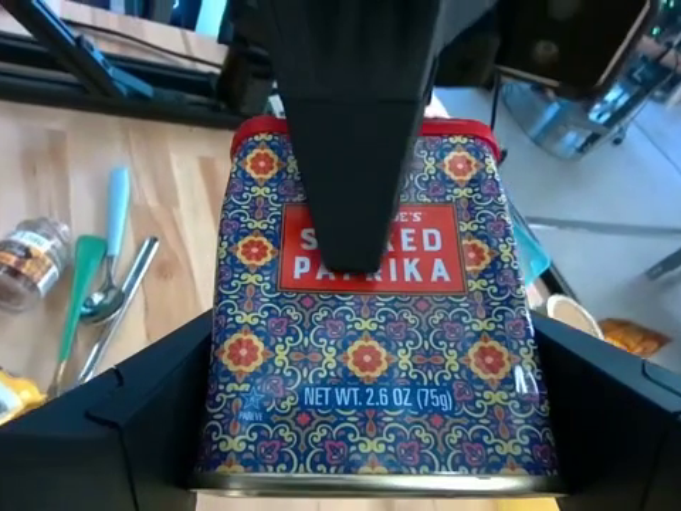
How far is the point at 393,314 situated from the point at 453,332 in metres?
0.011

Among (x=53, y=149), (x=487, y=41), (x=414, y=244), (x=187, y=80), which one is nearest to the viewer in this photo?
(x=414, y=244)

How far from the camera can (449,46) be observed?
160mm

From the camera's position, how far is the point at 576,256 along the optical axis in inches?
100.08

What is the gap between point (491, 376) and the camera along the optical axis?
8.1 centimetres

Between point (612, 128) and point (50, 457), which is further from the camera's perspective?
point (612, 128)

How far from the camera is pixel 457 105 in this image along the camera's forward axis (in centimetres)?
297.0

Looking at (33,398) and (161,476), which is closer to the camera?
(161,476)

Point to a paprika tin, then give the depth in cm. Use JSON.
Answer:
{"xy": [368, 320], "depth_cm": 8.5}

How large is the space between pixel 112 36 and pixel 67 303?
1.135ft

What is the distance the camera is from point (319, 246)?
8.8 centimetres

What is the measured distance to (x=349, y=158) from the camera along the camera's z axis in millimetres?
88

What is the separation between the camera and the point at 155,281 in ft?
1.168

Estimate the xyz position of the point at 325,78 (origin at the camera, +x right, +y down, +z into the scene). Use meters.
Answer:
(-0.003, -0.033, 0.085)

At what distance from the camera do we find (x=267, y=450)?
0.074m

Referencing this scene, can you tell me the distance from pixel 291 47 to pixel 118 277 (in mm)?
310

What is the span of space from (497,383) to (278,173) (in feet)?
0.197

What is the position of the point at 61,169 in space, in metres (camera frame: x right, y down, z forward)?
(-0.232, -0.071, 0.379)
